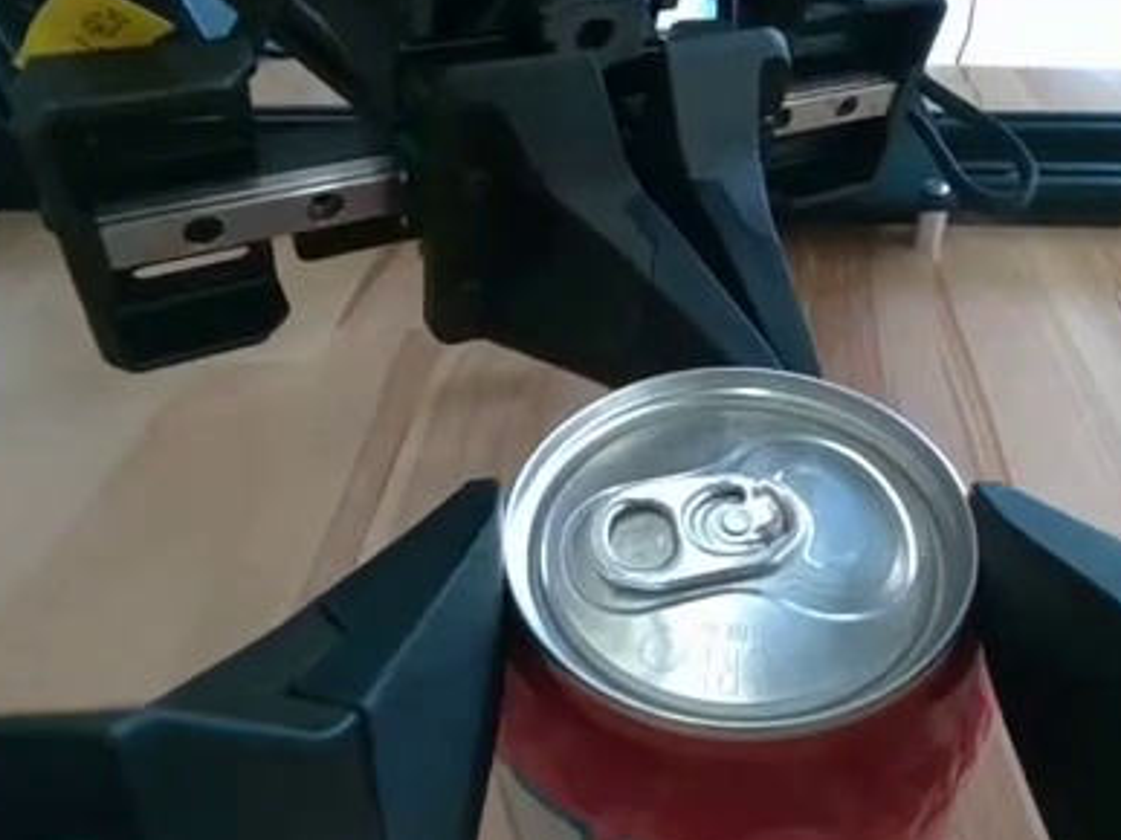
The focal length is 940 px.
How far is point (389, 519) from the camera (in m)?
0.271
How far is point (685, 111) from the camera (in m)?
0.167
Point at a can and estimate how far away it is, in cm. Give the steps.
Pixel: (748, 711)
Endpoints: (517, 624), (968, 624)
Size in the image = 968 - 517 = 451 px
True size ≈ 4.4 cm
Depth = focal length * true size / size in the image = 940 * 4.4 / 451 = 9.2 cm
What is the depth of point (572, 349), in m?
0.173
